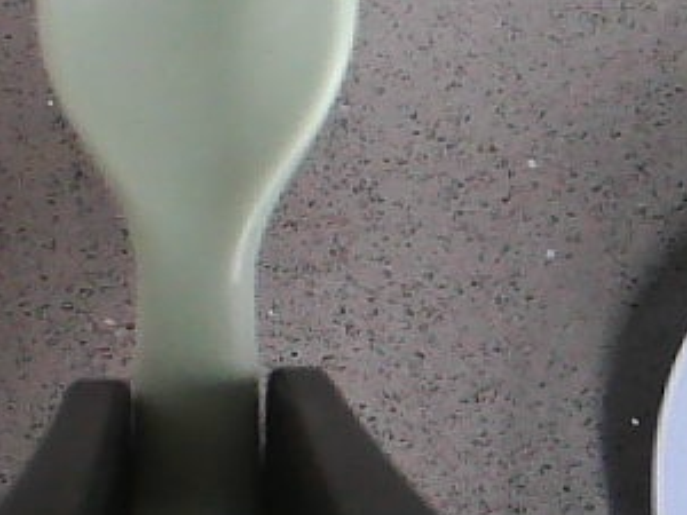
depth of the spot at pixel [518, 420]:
14.7 inches
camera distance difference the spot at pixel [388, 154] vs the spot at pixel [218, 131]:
10.0 inches
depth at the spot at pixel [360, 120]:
15.7 inches
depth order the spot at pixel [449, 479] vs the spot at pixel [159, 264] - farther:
the spot at pixel [449, 479]
